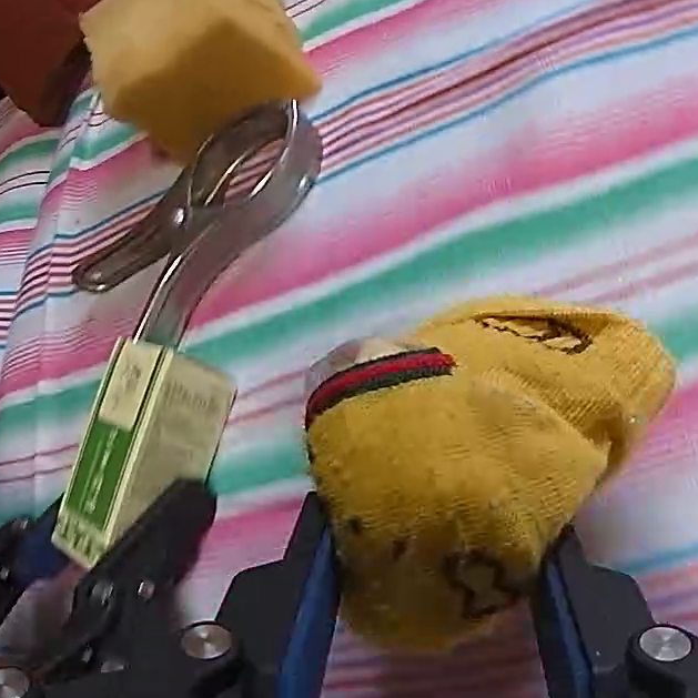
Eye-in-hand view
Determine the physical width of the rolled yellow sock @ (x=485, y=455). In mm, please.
49
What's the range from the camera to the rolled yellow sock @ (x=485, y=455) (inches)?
4.1
